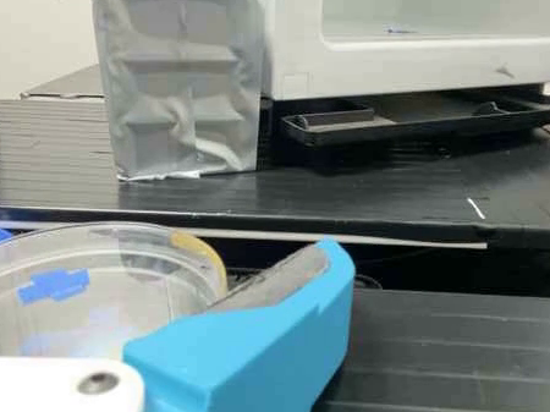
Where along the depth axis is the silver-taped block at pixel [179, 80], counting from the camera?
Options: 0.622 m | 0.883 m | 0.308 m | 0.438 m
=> 0.308 m
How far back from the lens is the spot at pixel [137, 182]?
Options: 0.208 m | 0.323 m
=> 0.323 m
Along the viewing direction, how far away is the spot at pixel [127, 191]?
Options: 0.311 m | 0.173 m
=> 0.311 m
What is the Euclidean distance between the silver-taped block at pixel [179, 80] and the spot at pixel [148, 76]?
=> 0.017 m
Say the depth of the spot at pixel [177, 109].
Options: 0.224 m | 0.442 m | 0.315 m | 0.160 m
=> 0.315 m
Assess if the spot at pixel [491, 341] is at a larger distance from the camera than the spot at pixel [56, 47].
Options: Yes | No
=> No
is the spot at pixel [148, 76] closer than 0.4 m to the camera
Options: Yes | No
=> Yes
